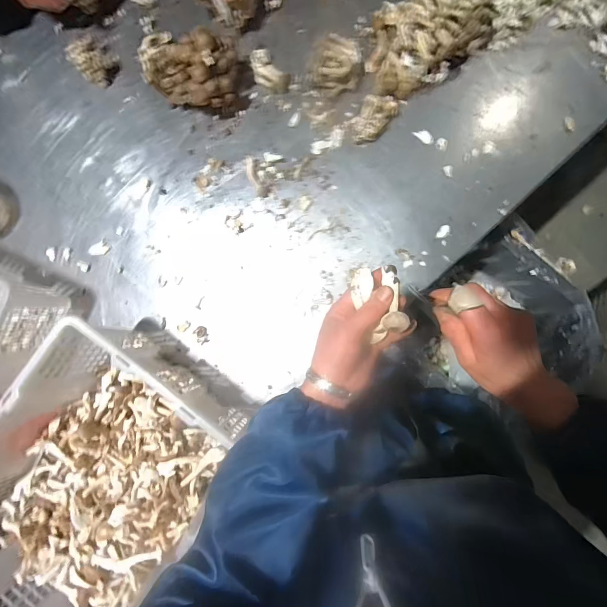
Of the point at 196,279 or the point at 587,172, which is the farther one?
the point at 587,172

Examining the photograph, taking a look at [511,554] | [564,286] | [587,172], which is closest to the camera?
[511,554]

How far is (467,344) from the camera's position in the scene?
332mm

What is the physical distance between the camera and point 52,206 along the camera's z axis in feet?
2.343

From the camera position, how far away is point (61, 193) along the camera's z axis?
712 millimetres

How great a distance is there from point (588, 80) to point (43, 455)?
1.202 meters

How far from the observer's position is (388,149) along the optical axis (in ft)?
2.104

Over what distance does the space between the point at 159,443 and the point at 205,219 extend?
0.410 metres

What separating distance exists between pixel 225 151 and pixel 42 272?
44.5 cm

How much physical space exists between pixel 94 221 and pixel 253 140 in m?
0.360

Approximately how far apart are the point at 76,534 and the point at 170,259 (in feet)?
1.701

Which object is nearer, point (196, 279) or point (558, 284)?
point (196, 279)

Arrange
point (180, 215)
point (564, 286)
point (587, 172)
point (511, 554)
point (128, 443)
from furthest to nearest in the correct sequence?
point (587, 172) > point (564, 286) > point (180, 215) > point (128, 443) > point (511, 554)

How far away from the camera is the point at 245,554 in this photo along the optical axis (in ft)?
1.003

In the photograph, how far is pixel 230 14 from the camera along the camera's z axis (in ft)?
2.093

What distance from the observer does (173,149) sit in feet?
2.278

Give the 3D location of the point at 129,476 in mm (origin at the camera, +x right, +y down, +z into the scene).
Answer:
(-303, 301, 604)

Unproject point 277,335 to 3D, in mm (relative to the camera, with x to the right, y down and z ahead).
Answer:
(-49, 60, 651)

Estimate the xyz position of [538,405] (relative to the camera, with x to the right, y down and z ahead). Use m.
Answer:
(0.211, 0.092, 0.312)

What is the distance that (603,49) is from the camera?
616mm

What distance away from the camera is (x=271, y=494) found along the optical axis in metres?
0.329

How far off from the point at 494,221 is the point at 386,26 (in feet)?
1.363

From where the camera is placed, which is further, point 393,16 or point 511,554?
point 393,16
